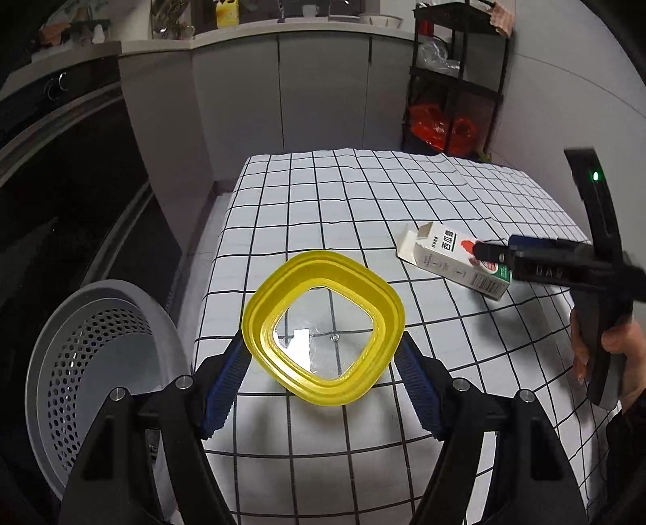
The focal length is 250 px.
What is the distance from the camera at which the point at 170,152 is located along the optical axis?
610mm

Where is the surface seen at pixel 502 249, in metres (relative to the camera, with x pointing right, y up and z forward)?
(0.146, 0.017, 0.164)

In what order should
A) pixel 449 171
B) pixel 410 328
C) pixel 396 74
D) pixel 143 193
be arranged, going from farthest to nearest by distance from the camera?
pixel 396 74 > pixel 143 193 > pixel 449 171 > pixel 410 328

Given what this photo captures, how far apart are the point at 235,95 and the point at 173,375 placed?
102.7cm

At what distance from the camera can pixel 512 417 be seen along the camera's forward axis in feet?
0.18

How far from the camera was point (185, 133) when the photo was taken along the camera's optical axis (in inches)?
27.46

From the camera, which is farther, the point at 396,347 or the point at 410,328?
the point at 410,328

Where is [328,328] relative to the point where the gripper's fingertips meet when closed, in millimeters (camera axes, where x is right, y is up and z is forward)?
(5, -12, 66)

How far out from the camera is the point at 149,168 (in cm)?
50.7

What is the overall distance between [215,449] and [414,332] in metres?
0.18

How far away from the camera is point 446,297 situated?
0.22 metres

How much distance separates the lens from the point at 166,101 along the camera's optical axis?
0.52 m

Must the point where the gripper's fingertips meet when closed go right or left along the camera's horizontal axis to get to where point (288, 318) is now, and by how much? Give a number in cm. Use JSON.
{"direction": "left", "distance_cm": 2.8}

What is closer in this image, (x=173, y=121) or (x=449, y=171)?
(x=449, y=171)

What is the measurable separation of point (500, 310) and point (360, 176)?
0.896 feet

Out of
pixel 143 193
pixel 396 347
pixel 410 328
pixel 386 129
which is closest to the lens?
pixel 396 347

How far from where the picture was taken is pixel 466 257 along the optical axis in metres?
0.21

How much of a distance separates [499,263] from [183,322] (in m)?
0.78

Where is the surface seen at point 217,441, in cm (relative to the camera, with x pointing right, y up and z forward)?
(-7.5, -12.0, 13.1)

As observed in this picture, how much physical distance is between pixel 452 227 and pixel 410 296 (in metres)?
0.14

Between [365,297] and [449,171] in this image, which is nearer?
[365,297]

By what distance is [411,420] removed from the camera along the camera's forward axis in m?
0.14

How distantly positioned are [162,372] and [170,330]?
40mm

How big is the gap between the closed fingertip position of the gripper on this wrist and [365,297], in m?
0.03

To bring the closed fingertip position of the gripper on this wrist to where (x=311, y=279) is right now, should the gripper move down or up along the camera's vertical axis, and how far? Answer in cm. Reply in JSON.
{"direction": "up", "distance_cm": 3.0}

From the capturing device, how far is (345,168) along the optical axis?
0.38 metres

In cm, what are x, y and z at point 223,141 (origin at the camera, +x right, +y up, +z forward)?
(-43.9, 56.3, 91.5)
